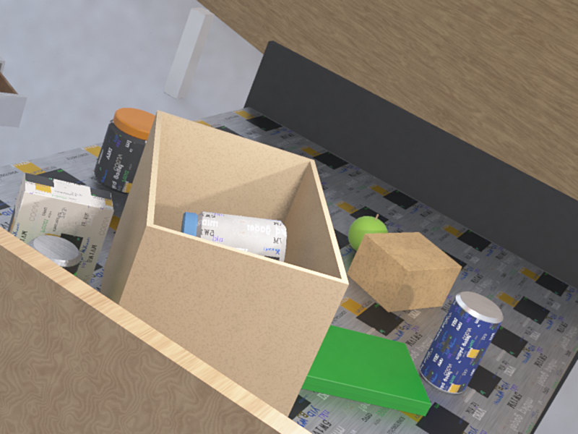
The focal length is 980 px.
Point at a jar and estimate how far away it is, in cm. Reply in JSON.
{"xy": [123, 148], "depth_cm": 140.4}
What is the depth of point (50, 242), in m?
0.972
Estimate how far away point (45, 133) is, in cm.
355.9
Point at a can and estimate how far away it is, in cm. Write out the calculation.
Location: (461, 342)
Opposite edges: (436, 388), (484, 297)
Apparent size = √((484 - 436)² + (388 - 297)²) = 103 px
Real size ≈ 13.4 cm
Distance = focal length × real size / apparent size = 980 × 13.4 / 103 = 127.5 cm
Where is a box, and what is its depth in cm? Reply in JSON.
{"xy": [403, 270], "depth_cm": 139.5}
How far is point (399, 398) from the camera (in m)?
1.186
